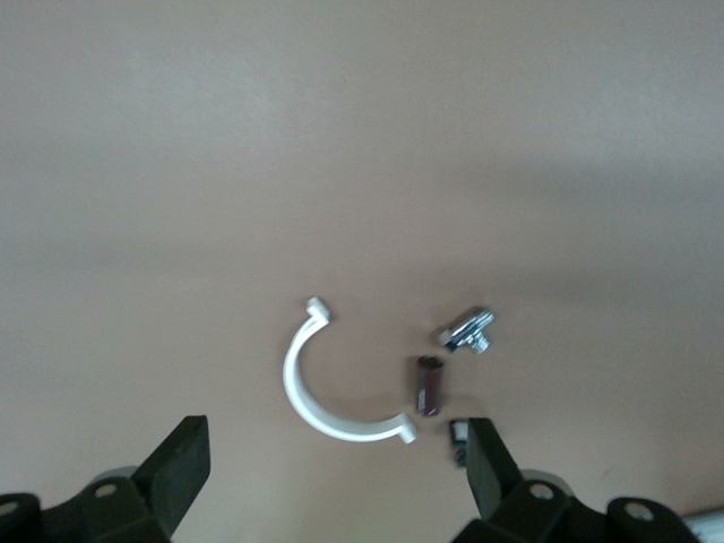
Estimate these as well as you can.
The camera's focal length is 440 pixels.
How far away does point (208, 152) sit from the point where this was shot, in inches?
About 17.1 inches
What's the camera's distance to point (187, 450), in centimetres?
About 13.2 centimetres
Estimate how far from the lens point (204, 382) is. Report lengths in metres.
About 0.519 metres
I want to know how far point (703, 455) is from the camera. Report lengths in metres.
About 0.514 metres
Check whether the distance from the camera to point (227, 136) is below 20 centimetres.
Nope
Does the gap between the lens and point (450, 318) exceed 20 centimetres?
Yep
